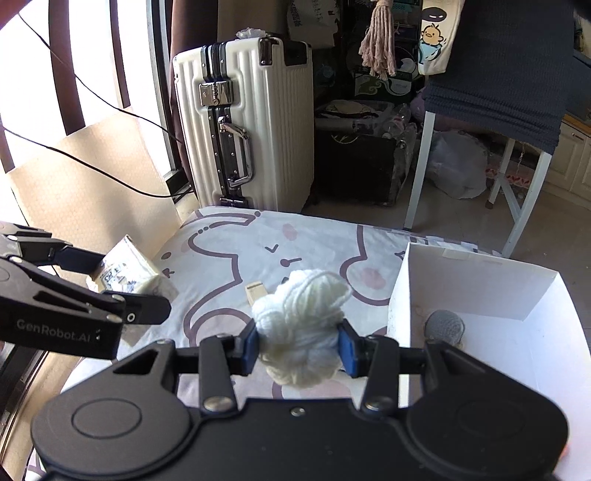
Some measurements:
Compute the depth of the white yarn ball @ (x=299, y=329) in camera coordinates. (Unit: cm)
12.2 cm or so.

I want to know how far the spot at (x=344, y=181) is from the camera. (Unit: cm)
The depth is 88.9 cm.

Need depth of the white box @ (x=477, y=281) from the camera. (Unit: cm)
Roughly 33.2 cm.

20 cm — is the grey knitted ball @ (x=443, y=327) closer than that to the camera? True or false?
false

